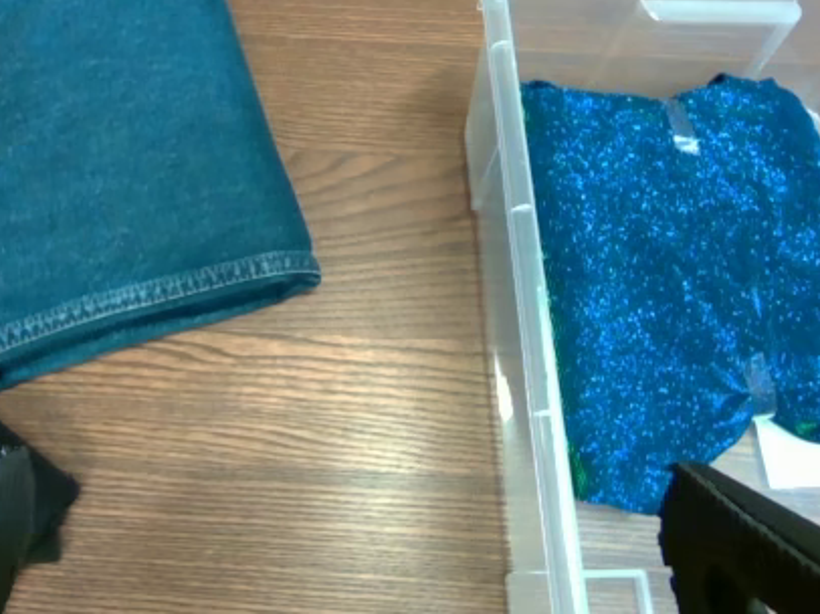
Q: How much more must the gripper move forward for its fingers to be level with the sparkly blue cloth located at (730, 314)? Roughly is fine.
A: 22 centimetres
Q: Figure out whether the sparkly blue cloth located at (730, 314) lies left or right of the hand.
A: right
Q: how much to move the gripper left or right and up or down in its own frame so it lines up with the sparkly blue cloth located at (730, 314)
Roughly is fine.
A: right 20 centimetres, down 10 centimetres
